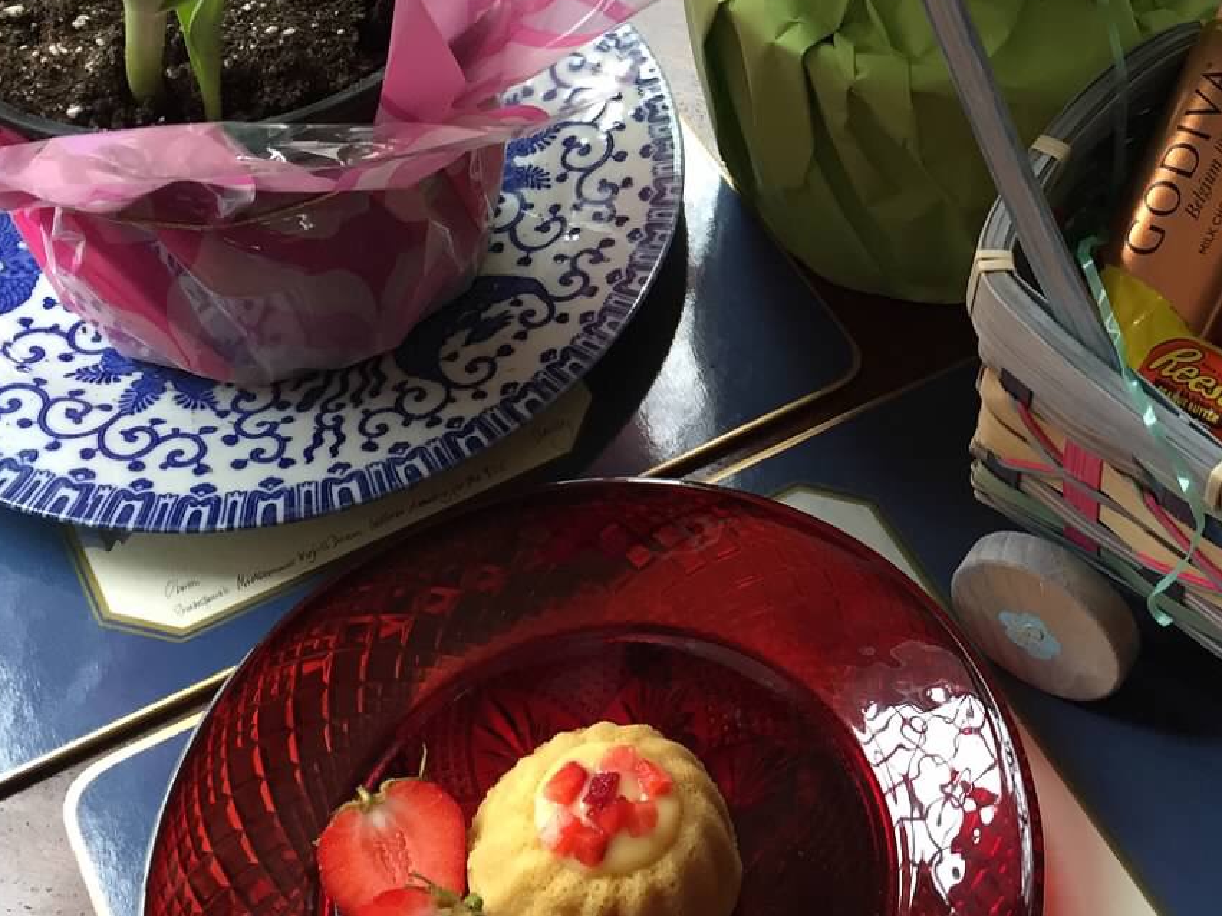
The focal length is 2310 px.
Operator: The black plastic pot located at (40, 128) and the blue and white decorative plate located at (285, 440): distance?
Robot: About 0.134 meters.
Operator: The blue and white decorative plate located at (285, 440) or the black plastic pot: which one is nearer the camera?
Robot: The closer one is the black plastic pot.
